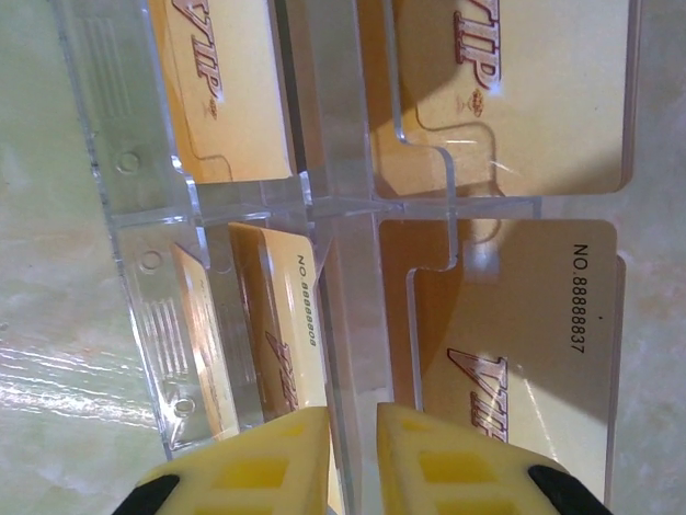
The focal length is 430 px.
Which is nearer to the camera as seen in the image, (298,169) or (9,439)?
(298,169)

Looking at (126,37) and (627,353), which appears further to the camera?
(627,353)

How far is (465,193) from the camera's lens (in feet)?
0.320

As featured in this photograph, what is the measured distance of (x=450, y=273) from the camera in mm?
105

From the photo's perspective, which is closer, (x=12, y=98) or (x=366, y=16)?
(x=366, y=16)

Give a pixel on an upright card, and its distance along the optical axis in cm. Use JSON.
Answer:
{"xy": [292, 322], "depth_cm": 12.1}

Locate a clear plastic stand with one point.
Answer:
(135, 158)

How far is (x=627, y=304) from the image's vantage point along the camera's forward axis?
0.859ft

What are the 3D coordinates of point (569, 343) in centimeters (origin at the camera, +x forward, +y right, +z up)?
(9.1, 4.8, -1.8)

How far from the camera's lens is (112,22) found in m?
0.141

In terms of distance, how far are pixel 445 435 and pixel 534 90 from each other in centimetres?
6.7

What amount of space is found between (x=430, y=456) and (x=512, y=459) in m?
0.013

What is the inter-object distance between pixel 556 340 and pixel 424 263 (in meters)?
0.035

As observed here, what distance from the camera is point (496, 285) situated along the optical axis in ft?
0.323

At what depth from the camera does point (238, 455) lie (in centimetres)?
7.1

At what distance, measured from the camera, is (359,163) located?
0.110 meters

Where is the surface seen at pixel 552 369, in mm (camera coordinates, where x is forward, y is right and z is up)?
(94, 47, -25)

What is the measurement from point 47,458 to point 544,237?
0.190 m

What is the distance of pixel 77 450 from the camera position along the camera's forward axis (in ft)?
0.544
